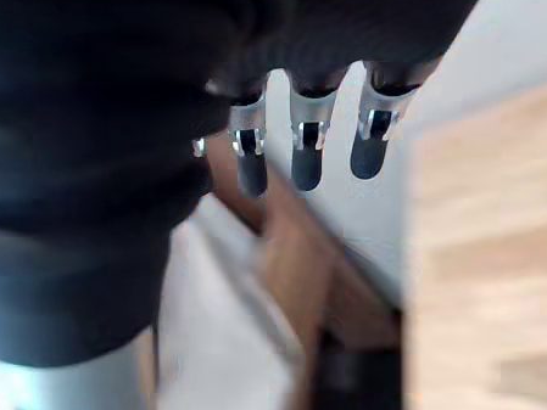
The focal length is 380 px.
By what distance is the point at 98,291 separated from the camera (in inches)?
2.53

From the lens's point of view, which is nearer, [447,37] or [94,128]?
[94,128]

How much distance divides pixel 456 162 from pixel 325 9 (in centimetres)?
42.6

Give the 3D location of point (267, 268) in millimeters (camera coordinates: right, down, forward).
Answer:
(-8, 86, 513)

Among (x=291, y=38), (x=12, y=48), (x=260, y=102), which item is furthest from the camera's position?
(x=260, y=102)

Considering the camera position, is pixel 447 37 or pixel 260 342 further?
pixel 260 342

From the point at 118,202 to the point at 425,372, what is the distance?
0.341 meters

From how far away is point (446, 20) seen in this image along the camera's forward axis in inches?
3.48

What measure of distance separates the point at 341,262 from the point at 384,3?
0.665 metres

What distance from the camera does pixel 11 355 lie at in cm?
6.6

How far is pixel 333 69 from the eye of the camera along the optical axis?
0.112m

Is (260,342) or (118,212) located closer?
(118,212)

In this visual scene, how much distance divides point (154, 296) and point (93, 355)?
0.052 feet

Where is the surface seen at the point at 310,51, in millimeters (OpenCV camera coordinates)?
(8, -34, 91)

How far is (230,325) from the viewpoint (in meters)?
0.431

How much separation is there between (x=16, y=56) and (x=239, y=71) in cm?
7.1

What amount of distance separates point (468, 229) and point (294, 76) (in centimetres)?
31.8

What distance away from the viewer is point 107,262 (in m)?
0.062

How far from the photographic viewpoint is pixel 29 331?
0.208 ft

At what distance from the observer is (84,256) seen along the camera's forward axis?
0.193ft

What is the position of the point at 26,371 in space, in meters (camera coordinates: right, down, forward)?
(-0.047, 0.032, 0.068)

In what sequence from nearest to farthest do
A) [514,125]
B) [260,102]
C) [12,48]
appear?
[12,48], [260,102], [514,125]

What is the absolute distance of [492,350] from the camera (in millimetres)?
306
